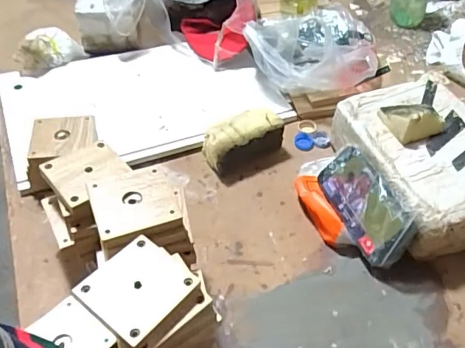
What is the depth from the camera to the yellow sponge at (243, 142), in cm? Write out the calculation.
Edges: (204, 158), (282, 119)
Real size parallel to the image plane ~ 14.0 cm
Apparent size = sqrt((282 - 204)**2 + (158 - 119)**2) = 87 px
Focal length ~ 460 px
Distance from the camera = focal length * real size / apparent size = 460 * 14.0 / 87 = 74.0 cm
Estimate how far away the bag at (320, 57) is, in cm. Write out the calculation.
Edges: (251, 51), (377, 52)
Real size parallel to the image plane ~ 23.7 cm
Apparent size = sqrt((377 - 251)**2 + (52 - 51)**2) = 126 px
Distance from the camera = focal length * real size / apparent size = 460 * 23.7 / 126 = 86.5 cm
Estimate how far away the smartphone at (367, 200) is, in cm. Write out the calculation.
Edges: (330, 161), (402, 255)
Real size parallel to the image plane ~ 16.7 cm
Apparent size = sqrt((402 - 330)**2 + (255 - 161)**2) = 118 px
Distance from the camera = focal length * real size / apparent size = 460 * 16.7 / 118 = 65.1 cm
